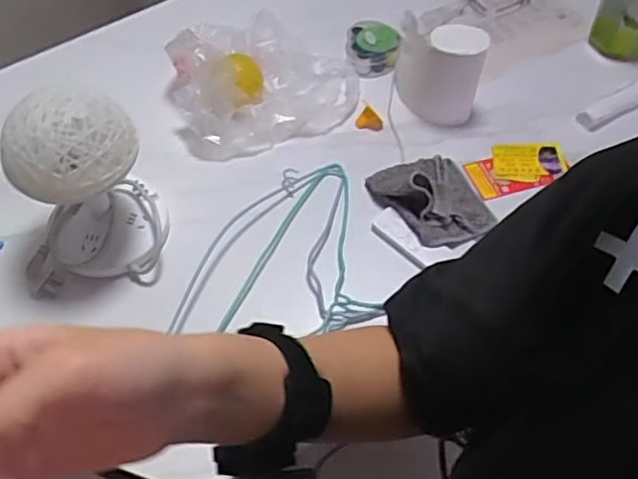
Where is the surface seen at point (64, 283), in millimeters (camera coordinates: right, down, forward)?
(-301, 52, 734)

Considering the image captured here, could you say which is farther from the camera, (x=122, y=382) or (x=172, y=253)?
(x=172, y=253)

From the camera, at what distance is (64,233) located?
0.744 meters

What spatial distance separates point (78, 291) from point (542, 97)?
0.833 m

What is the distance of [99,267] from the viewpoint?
742mm

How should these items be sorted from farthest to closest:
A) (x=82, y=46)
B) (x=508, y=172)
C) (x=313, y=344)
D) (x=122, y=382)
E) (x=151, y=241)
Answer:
(x=82, y=46) → (x=508, y=172) → (x=151, y=241) → (x=313, y=344) → (x=122, y=382)

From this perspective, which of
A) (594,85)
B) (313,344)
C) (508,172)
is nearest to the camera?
(313,344)

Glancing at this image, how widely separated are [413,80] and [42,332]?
86.1 centimetres

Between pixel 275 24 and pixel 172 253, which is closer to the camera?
pixel 172 253

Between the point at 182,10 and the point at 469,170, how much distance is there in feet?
2.011

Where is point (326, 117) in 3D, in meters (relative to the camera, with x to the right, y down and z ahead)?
(0.011, -0.185, 0.941)

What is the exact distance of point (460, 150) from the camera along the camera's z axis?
3.114 feet

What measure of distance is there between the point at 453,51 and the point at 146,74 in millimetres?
524

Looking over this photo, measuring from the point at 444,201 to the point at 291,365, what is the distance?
1.768 ft

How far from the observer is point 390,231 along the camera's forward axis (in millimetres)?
800

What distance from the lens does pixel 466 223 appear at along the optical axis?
0.829 metres

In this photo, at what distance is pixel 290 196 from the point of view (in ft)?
2.777

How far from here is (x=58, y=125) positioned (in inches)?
24.14

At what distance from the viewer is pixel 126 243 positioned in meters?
0.758

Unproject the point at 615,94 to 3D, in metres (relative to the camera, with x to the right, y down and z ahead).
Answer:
(0.512, -0.251, 1.072)

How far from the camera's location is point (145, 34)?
3.480 feet

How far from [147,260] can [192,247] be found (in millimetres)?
88
